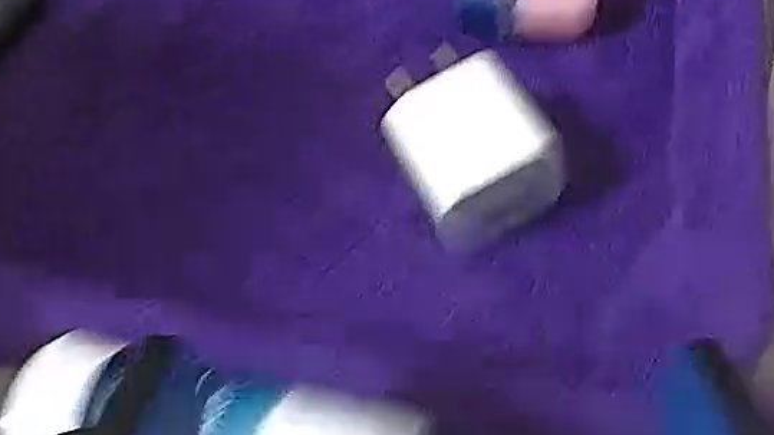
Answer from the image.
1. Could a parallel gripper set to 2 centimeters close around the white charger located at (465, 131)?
no
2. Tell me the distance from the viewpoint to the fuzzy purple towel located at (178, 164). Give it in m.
0.222 meters
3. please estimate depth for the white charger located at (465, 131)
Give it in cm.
18.3 centimeters
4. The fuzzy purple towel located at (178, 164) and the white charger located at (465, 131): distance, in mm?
83 millimeters
